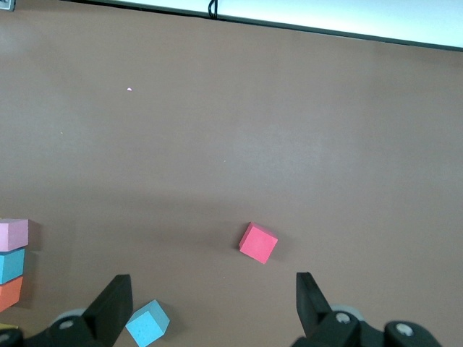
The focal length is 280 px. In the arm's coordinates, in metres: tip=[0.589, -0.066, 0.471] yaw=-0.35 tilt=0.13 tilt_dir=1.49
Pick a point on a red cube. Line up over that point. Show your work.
Red cube: at (258, 243)
Going straight down, the gripper lands at: (233, 202)
Error right in the picture ≈ 0.053 m
Error up in the picture ≈ -0.080 m
Picture right, in the arm's axes = (cos(yaw), sin(yaw)) = (cos(-0.35), sin(-0.35)) = (0.939, -0.343)
Picture up, in the arm's axes = (-sin(yaw), cos(yaw)) = (0.343, 0.939)
Move = error right × picture right + error up × picture up = 0.053 × (0.939, -0.343) + (-0.080) × (0.343, 0.939) = (0.022, -0.093) m
Target = tip + move = (0.589, -0.066) + (0.022, -0.093) = (0.611, -0.159) m
Length of the move = √(0.022² + (-0.093)²) = 0.096 m
Lined up to begin with (within 0.02 m)? 0.096 ≥ 0.02, so no
